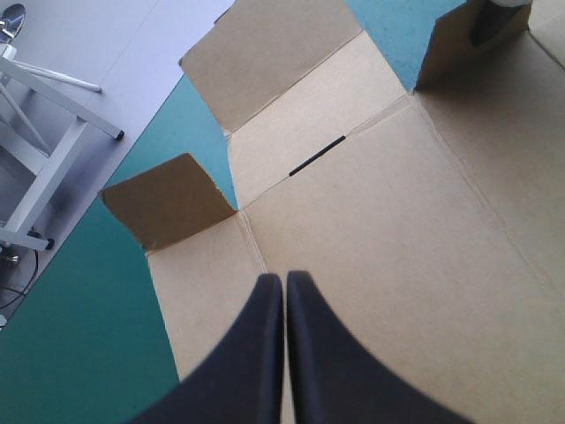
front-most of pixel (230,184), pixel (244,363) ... pixel (244,363)
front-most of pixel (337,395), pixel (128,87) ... pixel (337,395)
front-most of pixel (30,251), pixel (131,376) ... pixel (131,376)
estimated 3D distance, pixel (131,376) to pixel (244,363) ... 16.2 in
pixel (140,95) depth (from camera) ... 71.1 in
